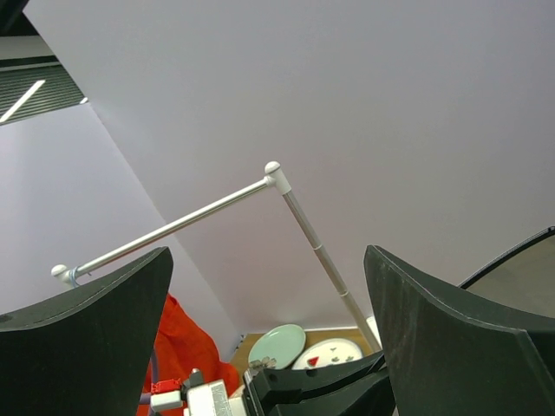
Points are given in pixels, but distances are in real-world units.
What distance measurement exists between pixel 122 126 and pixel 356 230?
74.7 cm

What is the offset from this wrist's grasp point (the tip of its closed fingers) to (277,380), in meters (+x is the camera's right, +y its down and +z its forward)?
(0.005, 0.104, 0.096)

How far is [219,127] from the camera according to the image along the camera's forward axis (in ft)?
2.885

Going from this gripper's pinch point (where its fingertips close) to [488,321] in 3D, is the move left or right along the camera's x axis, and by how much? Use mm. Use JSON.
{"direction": "right", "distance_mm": 48}

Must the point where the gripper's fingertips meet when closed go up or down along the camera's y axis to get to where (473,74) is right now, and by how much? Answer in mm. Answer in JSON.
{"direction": "up", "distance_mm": 264}

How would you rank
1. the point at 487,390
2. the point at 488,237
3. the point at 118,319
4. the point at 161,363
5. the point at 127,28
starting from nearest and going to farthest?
1. the point at 487,390
2. the point at 118,319
3. the point at 488,237
4. the point at 161,363
5. the point at 127,28

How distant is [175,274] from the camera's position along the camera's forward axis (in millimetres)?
1106

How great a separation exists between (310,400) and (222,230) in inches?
33.06

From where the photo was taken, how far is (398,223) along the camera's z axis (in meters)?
0.801

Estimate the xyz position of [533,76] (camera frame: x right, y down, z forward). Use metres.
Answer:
(0.432, -0.227, 0.572)

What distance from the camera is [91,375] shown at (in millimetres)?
87

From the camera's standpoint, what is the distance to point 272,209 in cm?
93.5

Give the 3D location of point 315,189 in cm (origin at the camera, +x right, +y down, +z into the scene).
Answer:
(8.8, -5.1, 85.0)

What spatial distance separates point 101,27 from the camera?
880 millimetres

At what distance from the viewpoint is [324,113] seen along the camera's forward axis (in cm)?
74.9

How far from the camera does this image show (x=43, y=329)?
0.229ft

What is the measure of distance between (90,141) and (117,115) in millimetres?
108

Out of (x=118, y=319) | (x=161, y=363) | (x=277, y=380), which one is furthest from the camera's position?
(x=161, y=363)

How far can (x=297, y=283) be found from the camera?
1.027 metres

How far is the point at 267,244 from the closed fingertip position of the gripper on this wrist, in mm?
859

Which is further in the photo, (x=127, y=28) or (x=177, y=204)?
(x=177, y=204)

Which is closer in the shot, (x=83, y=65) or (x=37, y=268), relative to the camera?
(x=37, y=268)

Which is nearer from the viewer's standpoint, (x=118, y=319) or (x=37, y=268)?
(x=118, y=319)

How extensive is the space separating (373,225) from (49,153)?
85.3 centimetres

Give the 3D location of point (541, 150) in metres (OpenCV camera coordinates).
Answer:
(0.480, -0.109, 0.616)

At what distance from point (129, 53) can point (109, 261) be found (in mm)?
547

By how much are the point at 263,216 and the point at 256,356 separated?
45.8 cm
